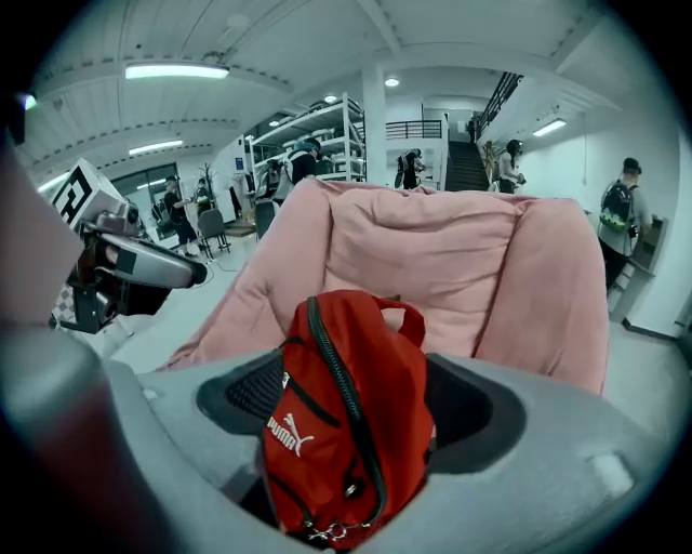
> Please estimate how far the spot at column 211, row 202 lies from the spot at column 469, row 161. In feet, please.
22.4
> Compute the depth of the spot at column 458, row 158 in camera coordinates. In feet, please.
12.7
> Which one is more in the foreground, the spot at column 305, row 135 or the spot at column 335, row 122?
spot at column 335, row 122
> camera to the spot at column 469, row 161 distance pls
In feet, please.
12.1
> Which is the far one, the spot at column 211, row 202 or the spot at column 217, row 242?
spot at column 217, row 242
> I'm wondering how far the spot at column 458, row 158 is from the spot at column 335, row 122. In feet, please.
14.4
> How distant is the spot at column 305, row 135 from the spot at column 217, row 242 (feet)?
9.7
